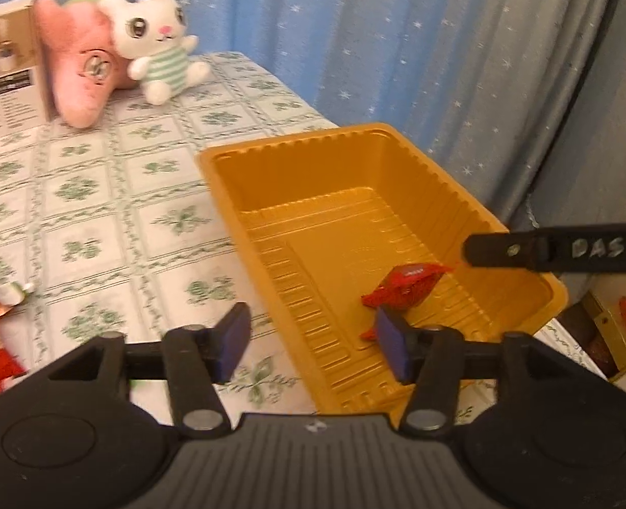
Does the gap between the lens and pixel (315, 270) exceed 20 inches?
no
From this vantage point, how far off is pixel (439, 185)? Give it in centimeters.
34.5 centimeters
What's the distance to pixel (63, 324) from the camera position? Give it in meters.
0.252 meters
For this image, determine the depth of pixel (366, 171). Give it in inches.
16.2 inches
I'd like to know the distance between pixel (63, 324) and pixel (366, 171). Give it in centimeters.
33.7 centimeters
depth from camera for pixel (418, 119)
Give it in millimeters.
1042 millimeters
